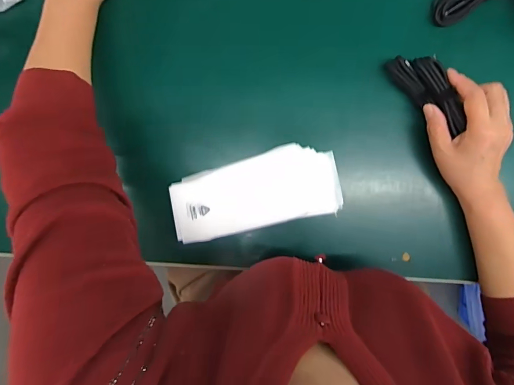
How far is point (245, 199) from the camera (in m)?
0.429
